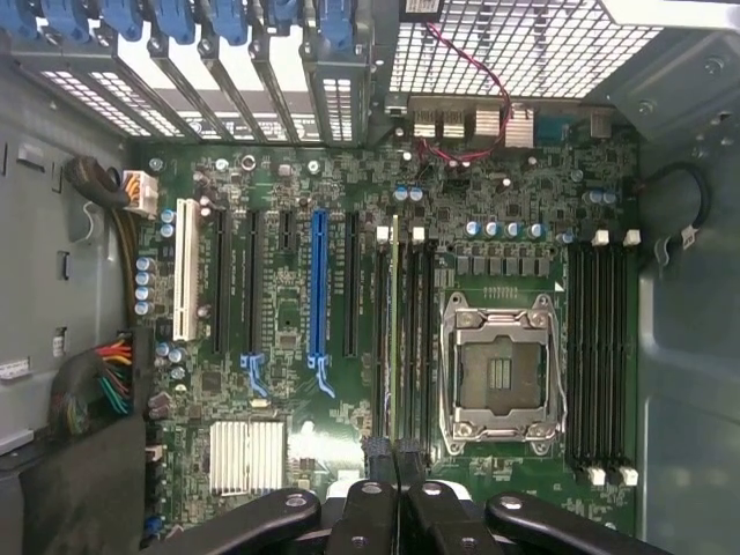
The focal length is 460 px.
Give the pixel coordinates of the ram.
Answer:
(393, 325)

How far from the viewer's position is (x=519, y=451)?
291 millimetres

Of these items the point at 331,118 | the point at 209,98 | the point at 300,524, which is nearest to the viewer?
the point at 300,524

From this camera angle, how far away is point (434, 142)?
29.2cm

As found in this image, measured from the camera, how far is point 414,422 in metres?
0.289

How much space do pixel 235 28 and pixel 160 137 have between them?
0.131 meters

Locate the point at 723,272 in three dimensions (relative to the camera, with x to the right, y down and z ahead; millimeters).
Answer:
(182, -5, 231)

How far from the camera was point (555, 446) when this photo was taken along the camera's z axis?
11.50 inches

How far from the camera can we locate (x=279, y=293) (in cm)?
29.0

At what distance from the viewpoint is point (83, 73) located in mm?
197

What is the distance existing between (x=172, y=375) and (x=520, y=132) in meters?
0.259

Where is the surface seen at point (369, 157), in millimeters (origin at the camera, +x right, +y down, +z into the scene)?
(0, -81, 294)

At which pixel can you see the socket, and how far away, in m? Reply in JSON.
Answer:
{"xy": [501, 369], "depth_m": 0.290}

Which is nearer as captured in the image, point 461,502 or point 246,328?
point 461,502

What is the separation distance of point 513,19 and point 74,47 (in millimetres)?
178

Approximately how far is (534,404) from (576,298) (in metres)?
0.073

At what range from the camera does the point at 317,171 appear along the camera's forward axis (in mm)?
292

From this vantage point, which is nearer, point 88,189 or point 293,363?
point 88,189

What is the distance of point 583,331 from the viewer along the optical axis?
0.293 m
